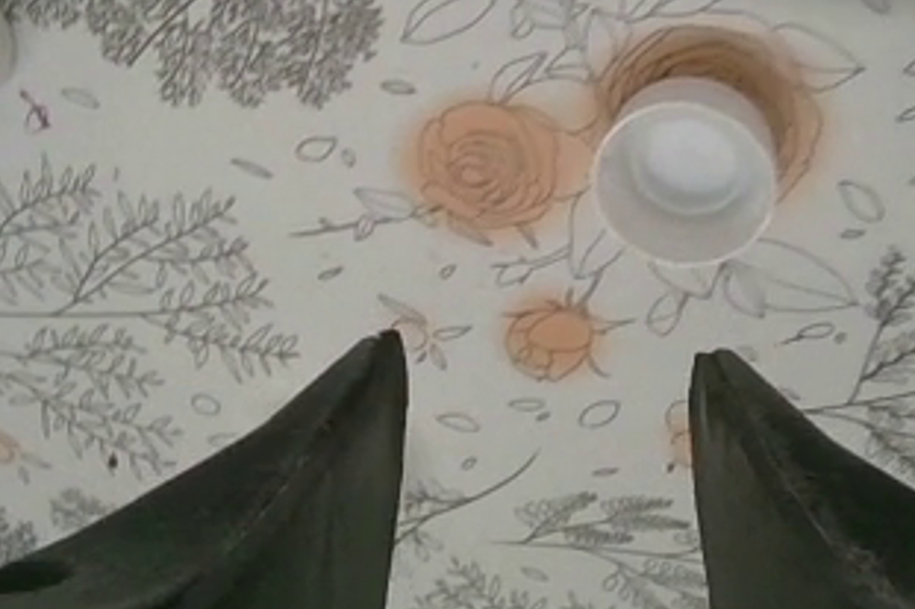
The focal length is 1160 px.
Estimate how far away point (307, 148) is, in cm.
22.2
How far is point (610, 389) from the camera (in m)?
0.235
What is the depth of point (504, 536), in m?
0.261
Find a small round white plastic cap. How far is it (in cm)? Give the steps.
Position in the image: (686, 160)
Opposite edges: (684, 80), (684, 263)
Size in pixels = 263 − 80 = 183 px
Physical size ≈ 3.2 cm
Distance from the camera = focal length × physical size / size in pixels = 1160 × 3.2 / 183 = 20.3 cm
